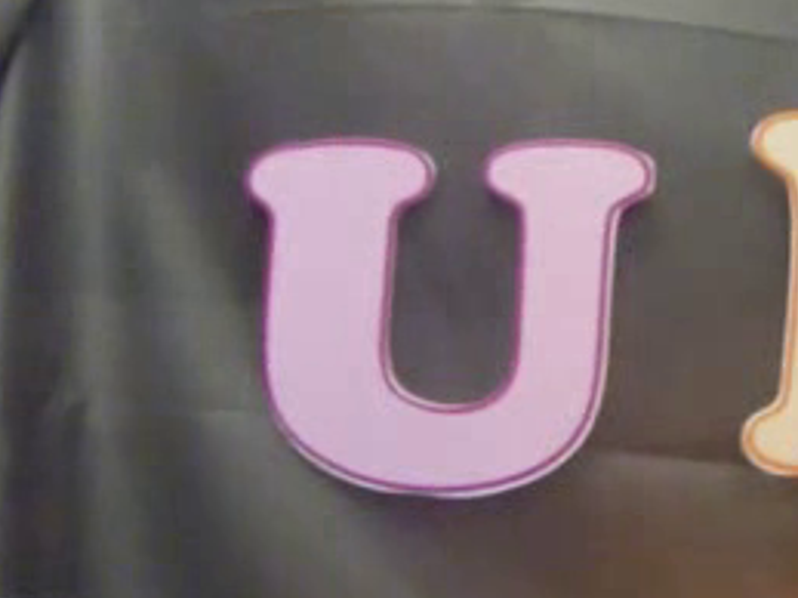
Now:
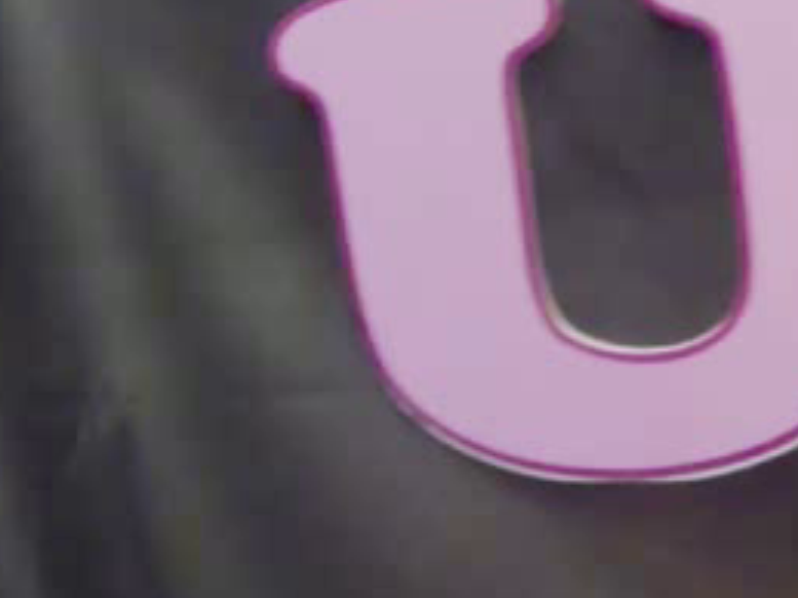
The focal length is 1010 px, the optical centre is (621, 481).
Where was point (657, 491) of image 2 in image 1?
[433, 503]
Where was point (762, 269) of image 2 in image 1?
[524, 365]
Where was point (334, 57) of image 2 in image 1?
[286, 187]
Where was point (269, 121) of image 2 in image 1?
[234, 221]
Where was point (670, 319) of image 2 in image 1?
[461, 389]
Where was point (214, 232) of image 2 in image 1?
[175, 287]
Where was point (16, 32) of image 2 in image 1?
[82, 119]
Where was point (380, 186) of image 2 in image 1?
[296, 277]
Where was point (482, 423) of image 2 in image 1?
[327, 443]
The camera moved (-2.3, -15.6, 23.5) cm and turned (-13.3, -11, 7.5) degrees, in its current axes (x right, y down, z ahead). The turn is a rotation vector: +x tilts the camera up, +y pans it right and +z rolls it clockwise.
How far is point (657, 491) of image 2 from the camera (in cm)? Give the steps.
Match in image 1: (433, 503)
Lens distortion: small
Without the rotation = (433, 503) rotated by (13.3, 11, -7.5) degrees = (617, 279)
Parallax in y = 279 - 491 = -212 px
Pixels from centre = 279 - 481 = -202 px
Depth = (focal length * move down - pixels from centre * move ahead) / parallax = (1010 * (-15.6) - (-202) * 23.5) / (-212) = (-15756 - (-4747)) / (-212) = -11009 / (-212) = 51.9 cm
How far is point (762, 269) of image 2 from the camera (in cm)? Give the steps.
Match in image 1: (524, 365)
Lens distortion: too large to triangulate
Estimated depth ~ 45.9 cm
